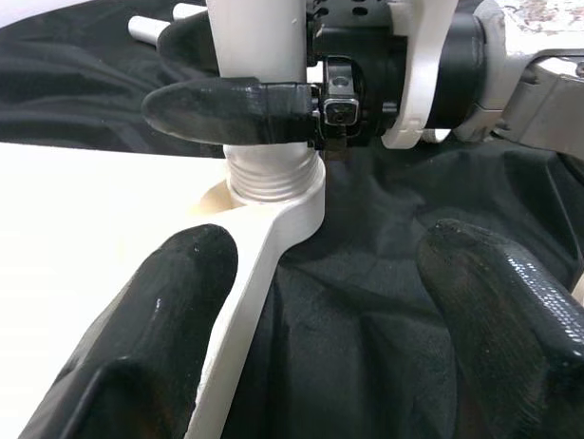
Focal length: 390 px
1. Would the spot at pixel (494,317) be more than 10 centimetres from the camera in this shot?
No
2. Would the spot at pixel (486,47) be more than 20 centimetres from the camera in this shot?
No
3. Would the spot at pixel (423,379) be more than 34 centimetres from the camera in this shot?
No
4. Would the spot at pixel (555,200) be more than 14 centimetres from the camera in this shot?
Yes
